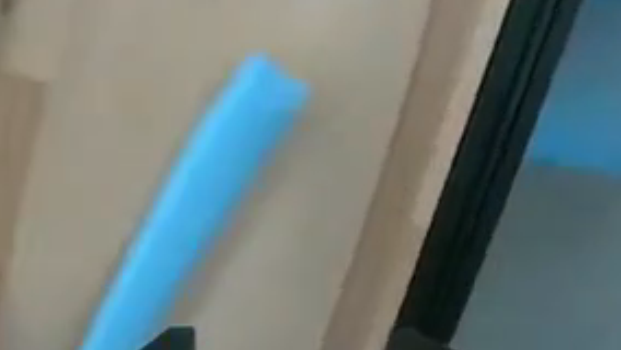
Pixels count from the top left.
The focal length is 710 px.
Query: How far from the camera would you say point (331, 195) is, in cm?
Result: 16.2 cm.
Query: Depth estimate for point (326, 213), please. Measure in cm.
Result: 16.3 cm.
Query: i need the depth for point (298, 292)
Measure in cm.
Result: 16.5 cm.
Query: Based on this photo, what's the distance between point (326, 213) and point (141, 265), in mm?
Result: 44 mm.
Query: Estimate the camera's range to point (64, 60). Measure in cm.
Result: 12.9 cm.
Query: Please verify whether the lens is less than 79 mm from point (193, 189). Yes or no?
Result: No.
